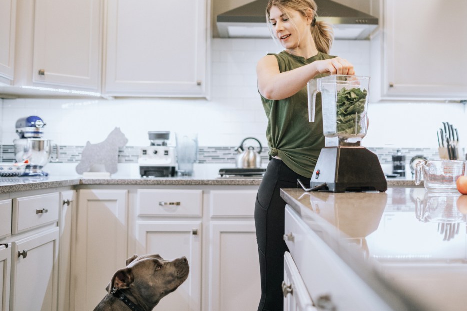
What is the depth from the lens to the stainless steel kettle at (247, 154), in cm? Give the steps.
Edge pixels: (248, 136), (248, 168)
True span across the line of sight ≈ 20.8 cm
Span in pixels = 168 − 136 = 32 px
Focal length ≈ 460 px
Depth = focal length × true span / span in pixels = 460 × 20.8 / 32 = 299.0 cm
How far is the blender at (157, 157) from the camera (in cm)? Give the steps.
Edge pixels: (157, 131), (157, 177)
True span across the line of sight ≈ 28.5 cm
Span in pixels = 177 − 131 = 46 px
Depth = focal length × true span / span in pixels = 460 × 28.5 / 46 = 285.0 cm
